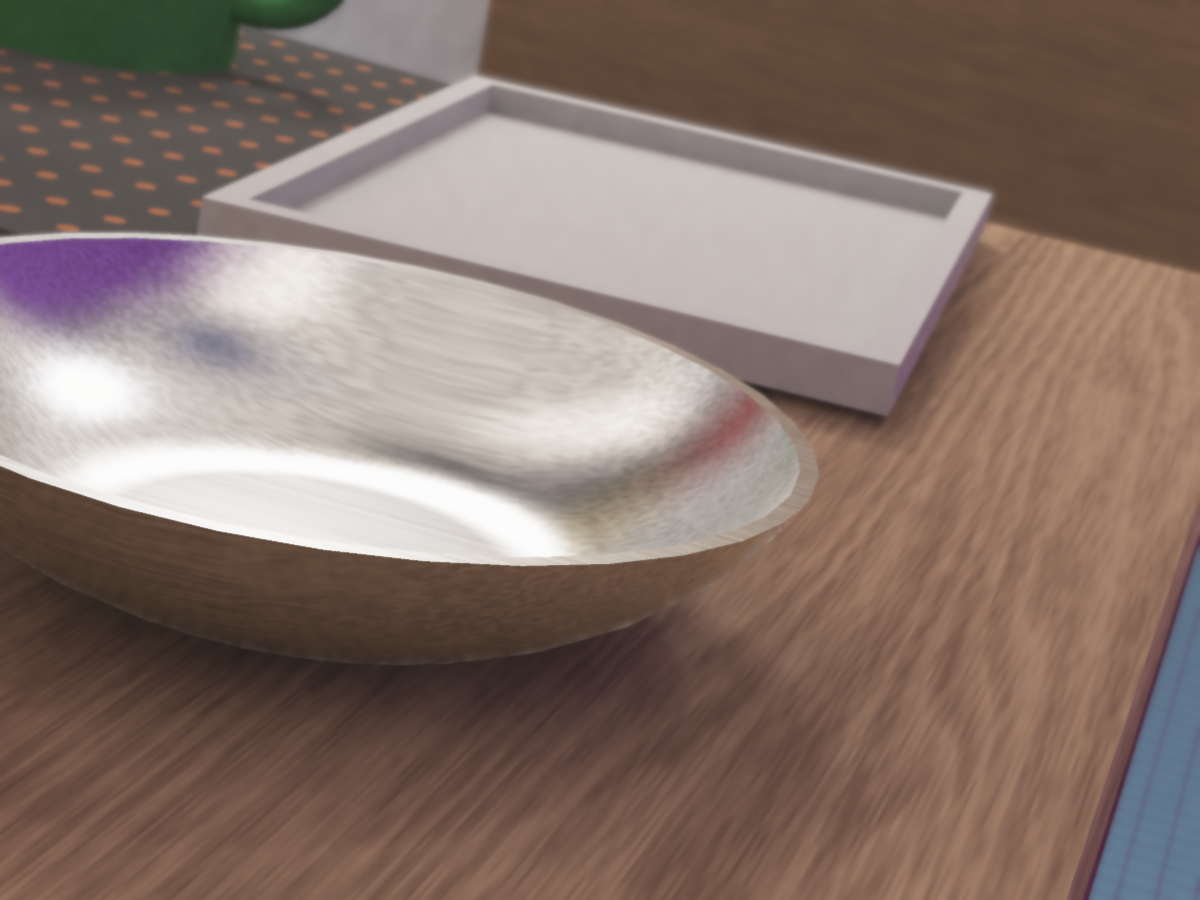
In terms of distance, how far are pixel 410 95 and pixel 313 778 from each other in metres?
0.48

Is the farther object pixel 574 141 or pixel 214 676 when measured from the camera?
pixel 574 141

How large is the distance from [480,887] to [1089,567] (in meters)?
0.20

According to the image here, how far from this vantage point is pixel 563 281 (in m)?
0.57

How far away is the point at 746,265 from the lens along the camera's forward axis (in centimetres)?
65.4

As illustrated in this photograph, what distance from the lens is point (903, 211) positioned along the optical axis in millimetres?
755

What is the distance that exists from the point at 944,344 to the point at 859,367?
8.7 cm

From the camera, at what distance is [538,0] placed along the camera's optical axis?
4961 millimetres

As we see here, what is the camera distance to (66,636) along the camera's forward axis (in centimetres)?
37.7

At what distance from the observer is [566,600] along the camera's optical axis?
0.35 m

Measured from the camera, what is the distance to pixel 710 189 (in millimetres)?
734

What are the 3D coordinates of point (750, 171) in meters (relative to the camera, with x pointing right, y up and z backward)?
(0.044, 0.081, -0.767)

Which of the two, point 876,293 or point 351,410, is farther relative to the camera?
point 876,293

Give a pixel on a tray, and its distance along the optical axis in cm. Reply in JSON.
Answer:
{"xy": [639, 229], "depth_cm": 67.0}

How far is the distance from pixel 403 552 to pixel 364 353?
0.14 metres

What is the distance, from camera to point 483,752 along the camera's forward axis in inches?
14.42

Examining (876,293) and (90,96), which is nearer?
(876,293)

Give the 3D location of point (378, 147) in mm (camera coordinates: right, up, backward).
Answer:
(-57, 78, -678)
